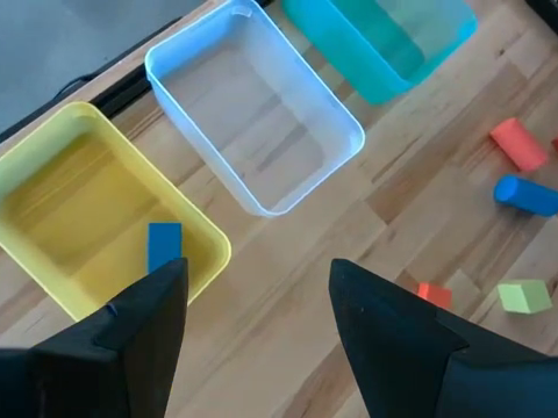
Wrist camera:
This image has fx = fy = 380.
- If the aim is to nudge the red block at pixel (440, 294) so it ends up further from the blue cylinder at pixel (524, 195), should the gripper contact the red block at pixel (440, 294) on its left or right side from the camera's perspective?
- Right.
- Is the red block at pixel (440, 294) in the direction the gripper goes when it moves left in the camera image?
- No.
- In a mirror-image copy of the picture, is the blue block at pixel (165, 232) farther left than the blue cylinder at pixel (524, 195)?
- No.
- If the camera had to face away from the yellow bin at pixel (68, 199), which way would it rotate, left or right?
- Right.
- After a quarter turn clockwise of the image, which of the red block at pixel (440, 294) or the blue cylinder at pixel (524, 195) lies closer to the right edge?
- The blue cylinder.
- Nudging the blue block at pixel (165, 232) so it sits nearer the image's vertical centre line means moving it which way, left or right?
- Right.
